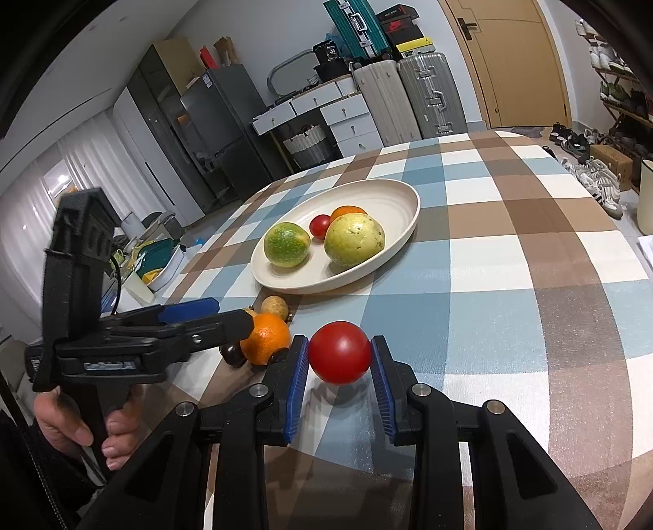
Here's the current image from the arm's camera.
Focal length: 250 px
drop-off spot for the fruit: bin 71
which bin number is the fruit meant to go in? bin 71
Report the depth value at the cream plate seen at (x=391, y=195). Measure in feet. Format: JSON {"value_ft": 1.0}
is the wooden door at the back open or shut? the door is shut.
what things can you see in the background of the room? suitcases, a fridge, drawers, a door, curtains and shoes
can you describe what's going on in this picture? a gripper is positioned around a small red ball-shaped item on a table covered with a checked cloth, with more fruit nearby and a lived-in room behind.
